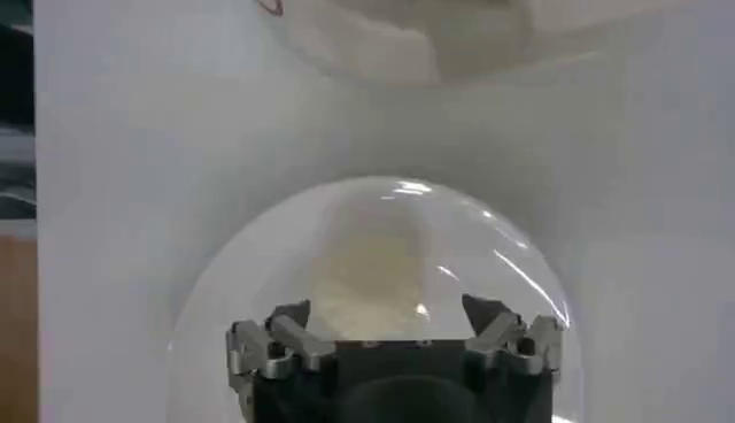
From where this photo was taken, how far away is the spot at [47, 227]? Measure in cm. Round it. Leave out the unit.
28
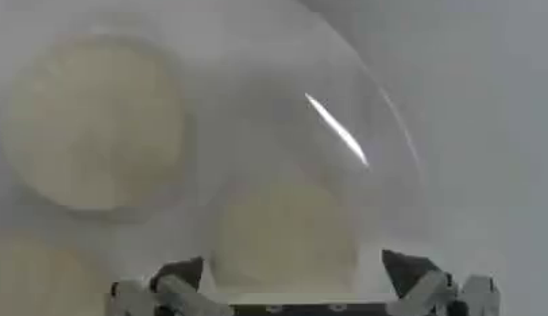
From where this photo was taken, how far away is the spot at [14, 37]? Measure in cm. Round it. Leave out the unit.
20
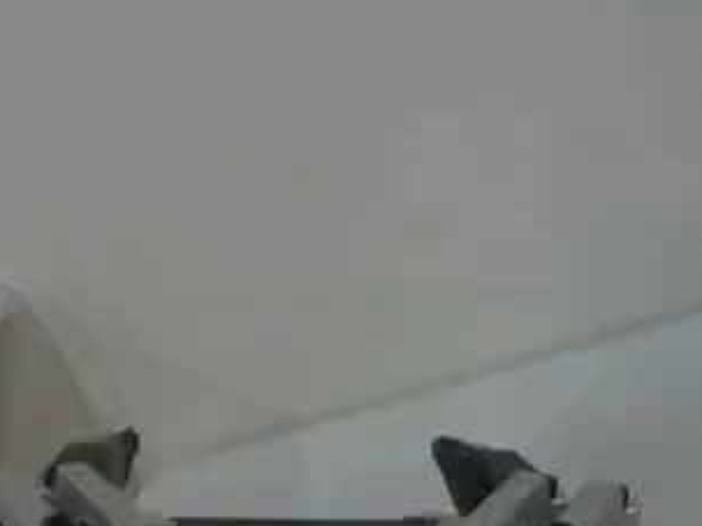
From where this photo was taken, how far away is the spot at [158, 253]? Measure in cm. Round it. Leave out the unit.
65
